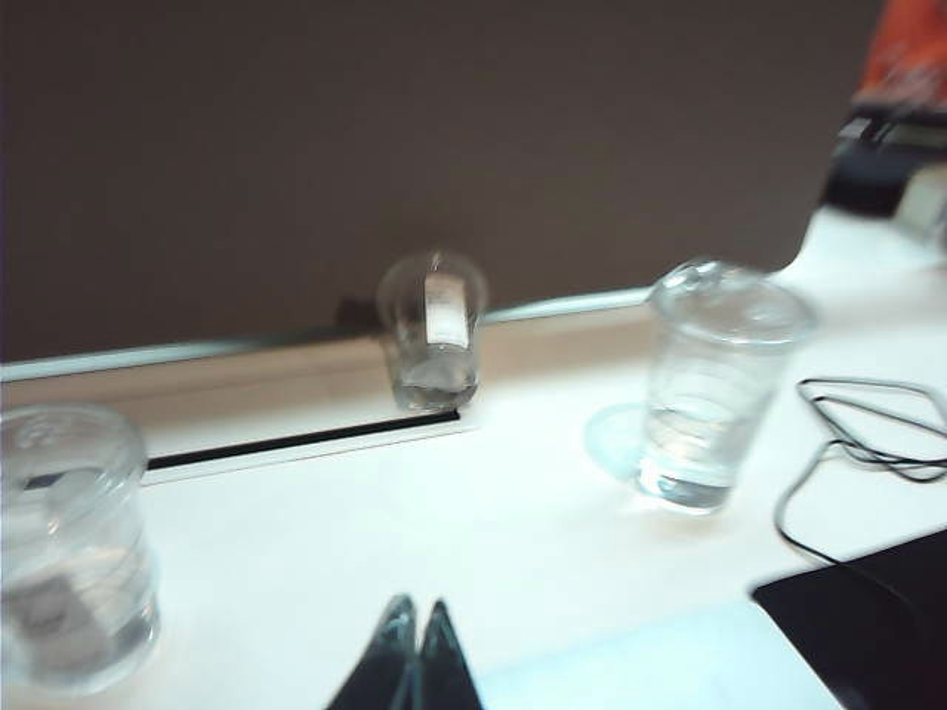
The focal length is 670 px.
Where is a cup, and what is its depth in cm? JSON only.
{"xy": [731, 329], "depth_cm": 37.0}
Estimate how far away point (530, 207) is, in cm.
59.1
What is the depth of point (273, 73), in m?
0.463
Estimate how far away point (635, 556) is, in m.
0.418
